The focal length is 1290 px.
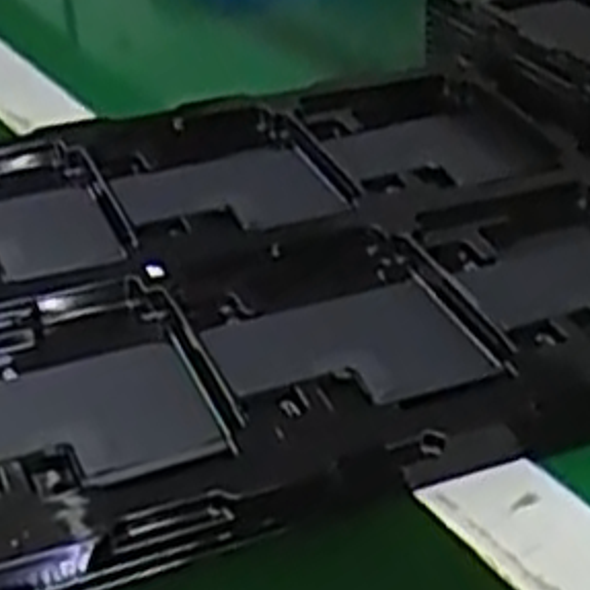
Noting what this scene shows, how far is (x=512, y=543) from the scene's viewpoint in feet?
1.312

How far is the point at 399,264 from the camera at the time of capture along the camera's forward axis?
1.740ft

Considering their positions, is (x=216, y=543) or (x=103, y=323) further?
(x=103, y=323)

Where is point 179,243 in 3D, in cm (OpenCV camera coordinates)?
(-4.8, -2.2, 54.3)

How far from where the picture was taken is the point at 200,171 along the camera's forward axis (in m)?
0.605

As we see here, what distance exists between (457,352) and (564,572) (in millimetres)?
100

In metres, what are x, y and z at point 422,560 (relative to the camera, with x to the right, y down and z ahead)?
(0.041, 0.085, 0.413)

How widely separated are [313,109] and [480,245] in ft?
0.479

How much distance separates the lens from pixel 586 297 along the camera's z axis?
1.634 ft

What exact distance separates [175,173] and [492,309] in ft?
0.612

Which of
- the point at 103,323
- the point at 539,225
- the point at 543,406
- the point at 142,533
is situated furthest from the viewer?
the point at 539,225

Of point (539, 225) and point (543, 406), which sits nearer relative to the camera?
point (543, 406)

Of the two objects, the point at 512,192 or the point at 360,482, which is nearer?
the point at 360,482

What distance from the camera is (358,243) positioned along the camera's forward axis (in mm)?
534

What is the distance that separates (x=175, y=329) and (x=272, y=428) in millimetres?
72

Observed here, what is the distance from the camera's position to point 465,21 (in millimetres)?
732

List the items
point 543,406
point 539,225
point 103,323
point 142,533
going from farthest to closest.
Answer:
point 539,225 > point 103,323 > point 543,406 > point 142,533

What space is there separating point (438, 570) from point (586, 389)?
81 millimetres

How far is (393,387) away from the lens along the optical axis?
1.477 feet

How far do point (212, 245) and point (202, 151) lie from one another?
100 mm

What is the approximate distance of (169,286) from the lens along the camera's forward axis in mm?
503

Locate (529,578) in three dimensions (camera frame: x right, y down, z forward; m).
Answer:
(0.071, 0.085, 0.388)

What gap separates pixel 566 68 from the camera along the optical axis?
2.134 ft
